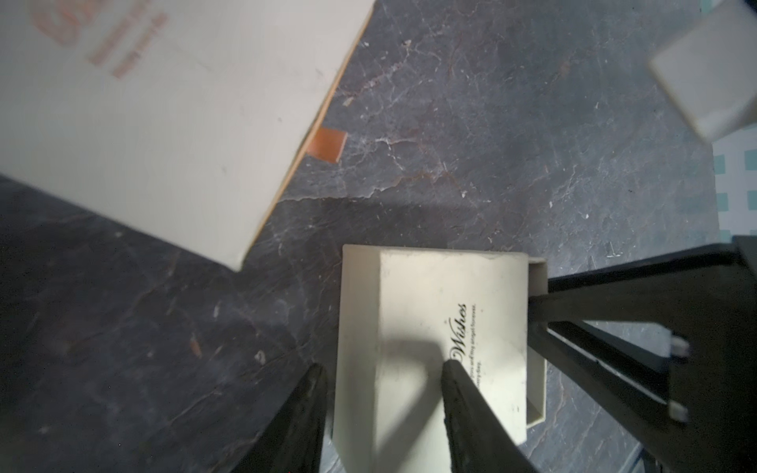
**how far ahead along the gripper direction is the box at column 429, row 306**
That'd be 0.4 inches.

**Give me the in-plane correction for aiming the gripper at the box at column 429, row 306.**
That's 0.7 inches to the right and 0.9 inches up.

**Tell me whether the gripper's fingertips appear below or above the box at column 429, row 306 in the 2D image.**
In the 2D image, the gripper's fingertips are below the box at column 429, row 306.

